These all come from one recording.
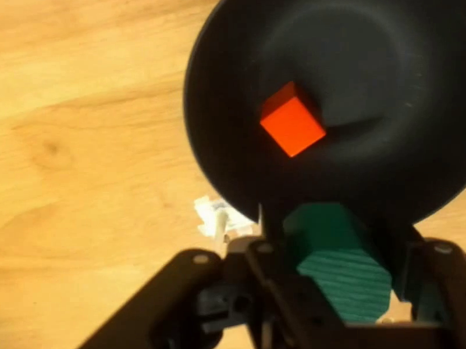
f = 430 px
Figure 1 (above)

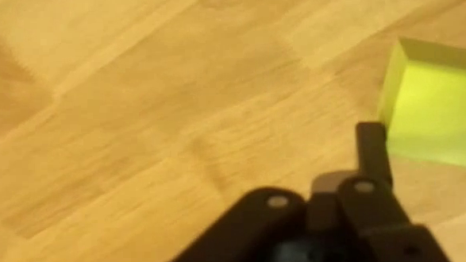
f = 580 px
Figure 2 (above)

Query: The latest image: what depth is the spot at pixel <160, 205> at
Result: 463 mm
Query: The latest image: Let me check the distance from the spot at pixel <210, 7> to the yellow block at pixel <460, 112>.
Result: 234 mm
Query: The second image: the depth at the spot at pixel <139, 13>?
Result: 370 mm
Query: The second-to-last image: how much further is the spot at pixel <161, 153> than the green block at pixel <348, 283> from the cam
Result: 180 mm
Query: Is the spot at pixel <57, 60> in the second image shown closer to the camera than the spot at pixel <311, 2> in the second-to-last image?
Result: no
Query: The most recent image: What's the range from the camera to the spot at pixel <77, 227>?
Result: 496 mm
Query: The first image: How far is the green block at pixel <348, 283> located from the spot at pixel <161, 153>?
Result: 210 mm
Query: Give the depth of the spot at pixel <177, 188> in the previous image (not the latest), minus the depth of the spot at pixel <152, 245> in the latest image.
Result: -153 mm
